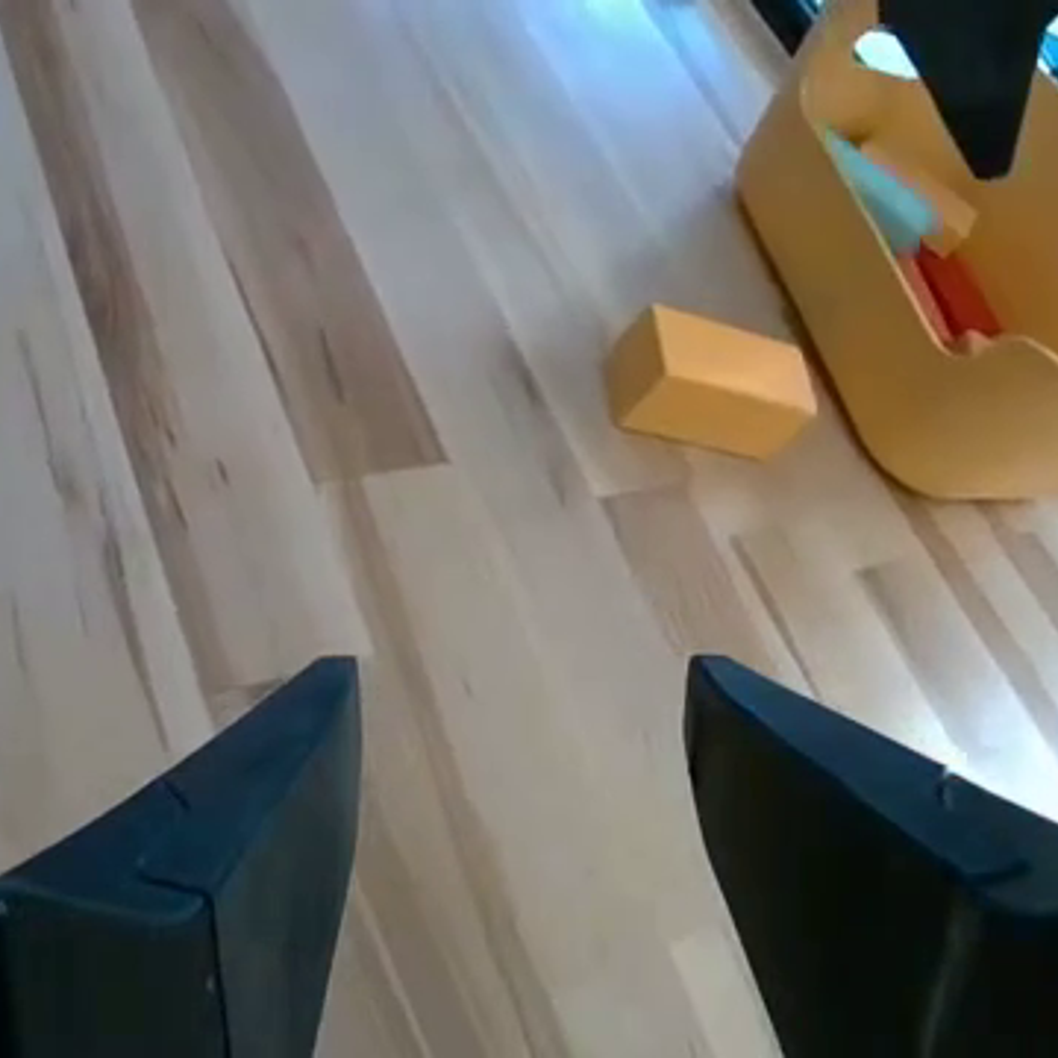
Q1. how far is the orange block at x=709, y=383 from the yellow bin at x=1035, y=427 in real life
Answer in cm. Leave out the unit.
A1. 11.2

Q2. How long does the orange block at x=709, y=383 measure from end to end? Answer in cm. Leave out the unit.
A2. 6.6

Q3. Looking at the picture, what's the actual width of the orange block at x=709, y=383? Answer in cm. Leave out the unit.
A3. 3.9

